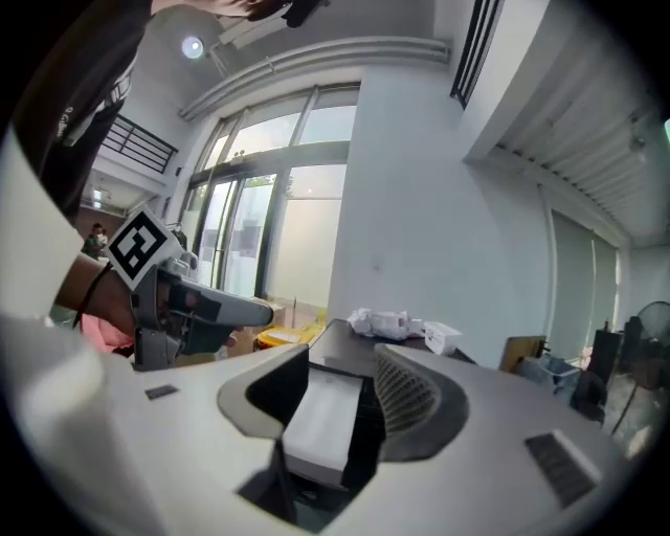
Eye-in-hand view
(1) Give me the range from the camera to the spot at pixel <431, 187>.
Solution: 1.23 meters.
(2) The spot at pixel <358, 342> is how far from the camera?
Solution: 0.58 meters.
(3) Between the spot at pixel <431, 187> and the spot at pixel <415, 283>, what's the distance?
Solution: 0.88 meters.
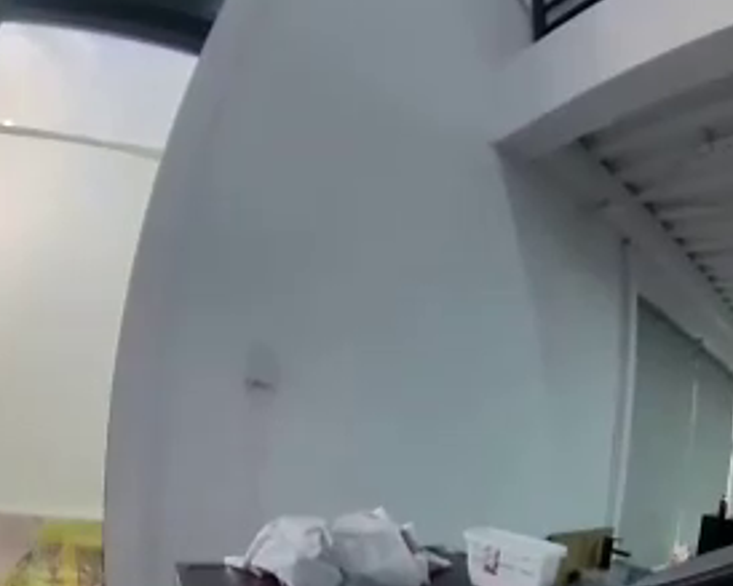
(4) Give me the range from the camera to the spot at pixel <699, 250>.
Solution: 2.56 meters.
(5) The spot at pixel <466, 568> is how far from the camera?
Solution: 0.63 meters.
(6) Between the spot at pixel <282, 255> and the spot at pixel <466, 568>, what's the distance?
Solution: 0.96 meters.
